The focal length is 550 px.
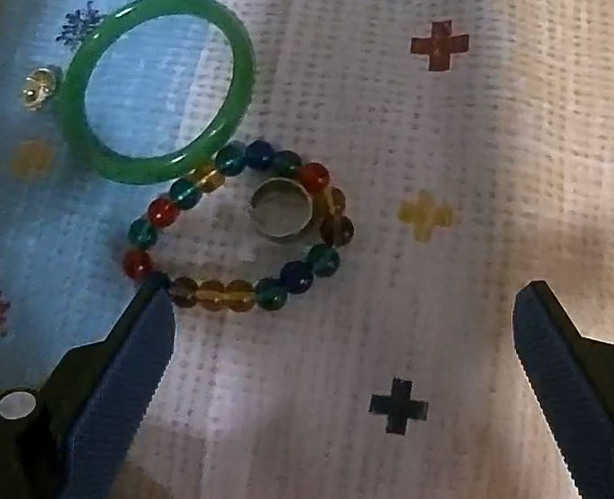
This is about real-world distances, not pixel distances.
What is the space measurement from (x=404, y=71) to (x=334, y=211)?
53 mm

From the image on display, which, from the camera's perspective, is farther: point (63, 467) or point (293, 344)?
point (293, 344)

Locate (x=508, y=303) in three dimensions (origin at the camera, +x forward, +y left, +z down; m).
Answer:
(0.156, -0.059, 0.017)

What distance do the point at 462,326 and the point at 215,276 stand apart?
7.5 centimetres

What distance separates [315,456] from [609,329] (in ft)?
0.315

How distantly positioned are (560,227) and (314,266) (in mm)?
77

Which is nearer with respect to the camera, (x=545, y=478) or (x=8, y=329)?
(x=545, y=478)

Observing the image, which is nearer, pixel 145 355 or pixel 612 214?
pixel 145 355

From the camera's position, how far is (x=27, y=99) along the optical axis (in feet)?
0.621

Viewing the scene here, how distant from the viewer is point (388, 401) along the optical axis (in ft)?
0.507

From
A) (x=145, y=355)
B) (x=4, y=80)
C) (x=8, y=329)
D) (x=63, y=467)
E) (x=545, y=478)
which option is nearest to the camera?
(x=63, y=467)

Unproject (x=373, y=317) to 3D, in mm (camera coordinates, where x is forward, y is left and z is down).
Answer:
(159, -19, 20)

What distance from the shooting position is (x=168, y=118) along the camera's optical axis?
18.0 centimetres

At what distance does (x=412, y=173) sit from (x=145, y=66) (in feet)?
0.336

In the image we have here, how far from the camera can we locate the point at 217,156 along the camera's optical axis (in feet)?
0.573

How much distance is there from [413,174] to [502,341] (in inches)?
2.27

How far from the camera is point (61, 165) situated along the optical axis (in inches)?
7.19

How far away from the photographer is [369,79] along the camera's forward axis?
0.569 feet

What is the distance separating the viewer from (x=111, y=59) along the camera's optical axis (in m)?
0.188

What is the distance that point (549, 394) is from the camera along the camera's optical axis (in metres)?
0.098

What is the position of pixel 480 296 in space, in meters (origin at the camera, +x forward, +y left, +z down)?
(0.157, -0.051, 0.015)

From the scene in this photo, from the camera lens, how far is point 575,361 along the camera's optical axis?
8.8cm

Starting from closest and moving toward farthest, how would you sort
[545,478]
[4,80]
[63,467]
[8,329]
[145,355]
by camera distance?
[63,467]
[145,355]
[545,478]
[8,329]
[4,80]
